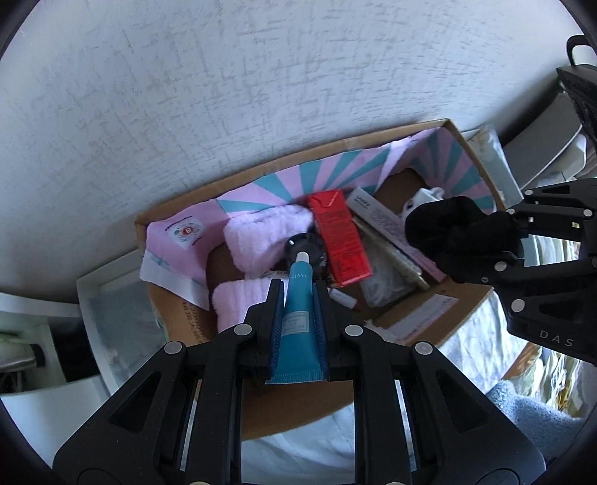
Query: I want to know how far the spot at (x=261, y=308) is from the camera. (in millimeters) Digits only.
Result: 94
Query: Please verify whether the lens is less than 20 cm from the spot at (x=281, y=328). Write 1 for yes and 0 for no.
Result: 1
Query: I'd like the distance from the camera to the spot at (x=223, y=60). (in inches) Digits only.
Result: 3.2
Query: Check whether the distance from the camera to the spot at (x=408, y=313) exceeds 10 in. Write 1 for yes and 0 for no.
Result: 0
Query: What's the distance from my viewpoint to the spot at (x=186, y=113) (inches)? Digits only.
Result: 4.0
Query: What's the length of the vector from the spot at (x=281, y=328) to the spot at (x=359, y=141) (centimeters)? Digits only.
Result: 15.4
